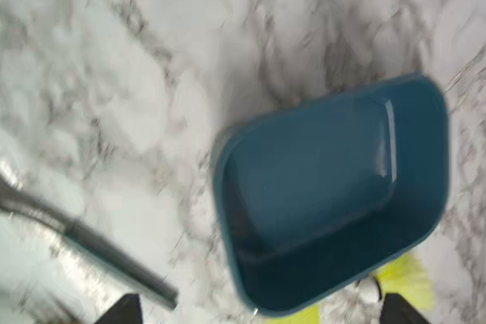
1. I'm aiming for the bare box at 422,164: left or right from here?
It's right for the bare box at 422,164.
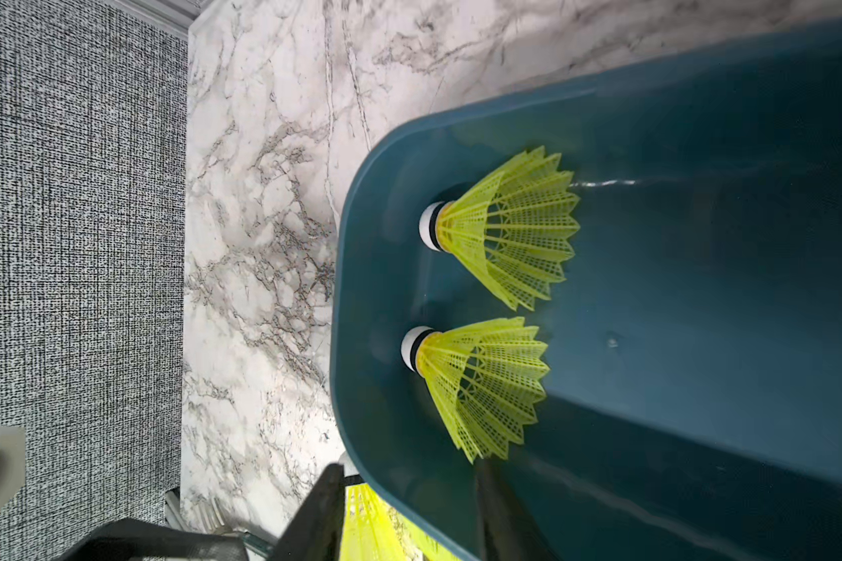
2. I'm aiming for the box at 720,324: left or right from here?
It's right for the box at 720,324.
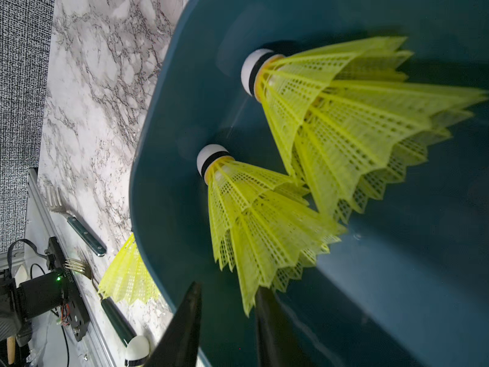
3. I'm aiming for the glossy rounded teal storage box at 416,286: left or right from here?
It's right for the glossy rounded teal storage box at 416,286.
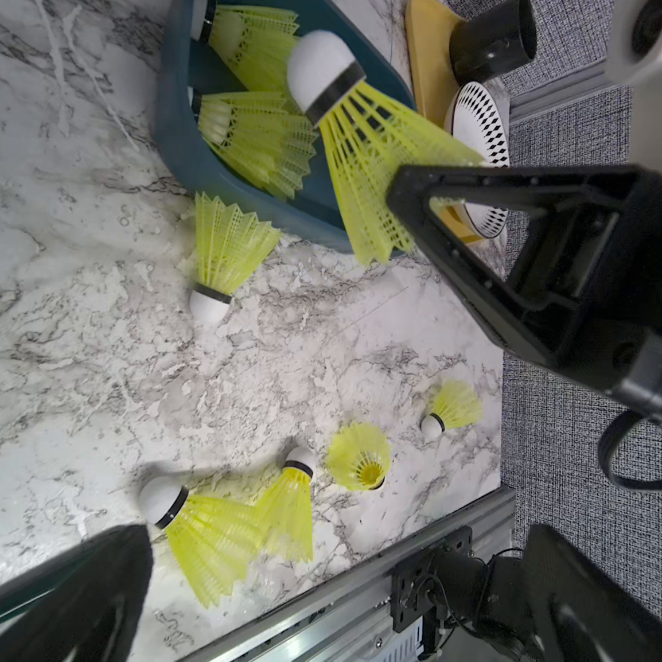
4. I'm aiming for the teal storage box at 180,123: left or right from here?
It's left for the teal storage box at 180,123.
